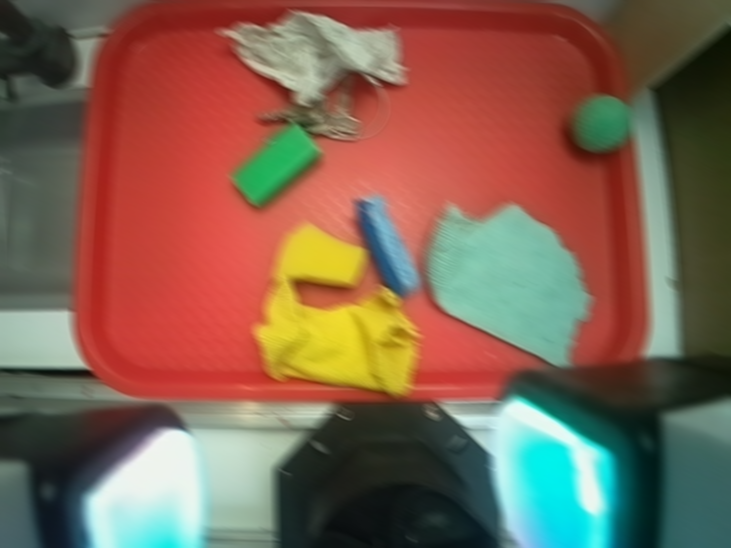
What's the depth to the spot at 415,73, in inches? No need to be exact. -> About 12 inches
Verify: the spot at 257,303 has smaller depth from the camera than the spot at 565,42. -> Yep
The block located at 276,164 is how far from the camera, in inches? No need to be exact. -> About 11 inches
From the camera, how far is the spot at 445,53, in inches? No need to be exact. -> About 13 inches
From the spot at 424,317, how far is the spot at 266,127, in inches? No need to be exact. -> About 7 inches
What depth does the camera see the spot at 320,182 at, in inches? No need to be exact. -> About 12 inches
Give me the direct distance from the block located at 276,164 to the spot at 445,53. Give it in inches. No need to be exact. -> About 6 inches
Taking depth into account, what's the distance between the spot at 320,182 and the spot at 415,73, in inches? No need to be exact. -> About 5 inches
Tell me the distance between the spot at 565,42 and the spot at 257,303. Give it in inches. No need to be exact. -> About 13 inches
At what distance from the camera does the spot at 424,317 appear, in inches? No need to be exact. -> About 12 inches
